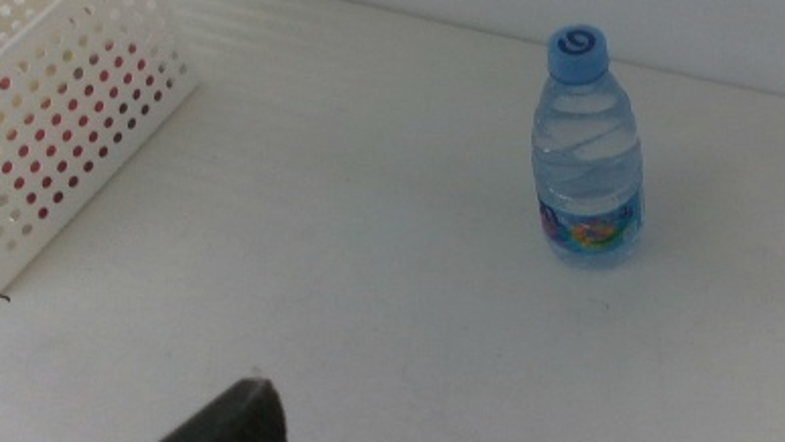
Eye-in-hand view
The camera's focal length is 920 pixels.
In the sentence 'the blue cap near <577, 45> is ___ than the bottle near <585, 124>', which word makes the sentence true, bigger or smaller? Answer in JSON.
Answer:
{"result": "smaller"}
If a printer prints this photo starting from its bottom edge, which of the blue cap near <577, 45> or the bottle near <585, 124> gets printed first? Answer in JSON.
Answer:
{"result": "the bottle"}
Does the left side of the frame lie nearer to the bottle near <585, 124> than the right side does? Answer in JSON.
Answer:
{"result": "no"}
